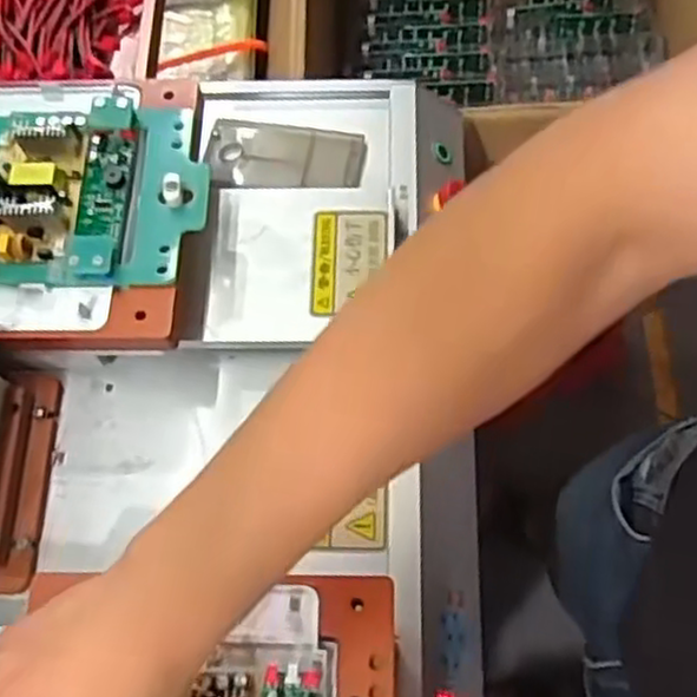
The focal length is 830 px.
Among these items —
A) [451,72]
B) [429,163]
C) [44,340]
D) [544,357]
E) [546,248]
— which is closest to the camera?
[546,248]

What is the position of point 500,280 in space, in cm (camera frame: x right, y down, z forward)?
(5.5, -2.4, 29.8)

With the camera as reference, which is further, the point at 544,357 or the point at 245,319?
the point at 245,319

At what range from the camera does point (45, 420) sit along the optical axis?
55.5 centimetres

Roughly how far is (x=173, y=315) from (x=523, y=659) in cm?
108.2

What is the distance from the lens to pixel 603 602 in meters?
0.631

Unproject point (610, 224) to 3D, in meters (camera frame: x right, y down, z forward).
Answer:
(0.092, -0.043, 0.290)

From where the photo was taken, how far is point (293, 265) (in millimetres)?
580

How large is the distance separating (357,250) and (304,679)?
11.20 inches

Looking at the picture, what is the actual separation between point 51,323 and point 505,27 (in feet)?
2.379

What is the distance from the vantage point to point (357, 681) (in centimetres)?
42.9

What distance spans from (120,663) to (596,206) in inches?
10.10

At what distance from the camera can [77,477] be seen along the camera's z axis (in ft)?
1.787

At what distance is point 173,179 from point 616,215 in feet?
1.082

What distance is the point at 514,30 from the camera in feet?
3.328

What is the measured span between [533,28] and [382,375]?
0.836m

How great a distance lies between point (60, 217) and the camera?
54.2 centimetres

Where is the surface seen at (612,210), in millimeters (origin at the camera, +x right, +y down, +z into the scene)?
(91, -47, 287)

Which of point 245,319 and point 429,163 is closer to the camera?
point 245,319

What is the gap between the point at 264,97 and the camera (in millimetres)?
667

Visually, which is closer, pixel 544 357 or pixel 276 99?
pixel 544 357

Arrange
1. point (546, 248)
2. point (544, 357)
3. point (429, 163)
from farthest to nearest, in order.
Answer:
1. point (429, 163)
2. point (544, 357)
3. point (546, 248)

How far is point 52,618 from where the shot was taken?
0.358 meters
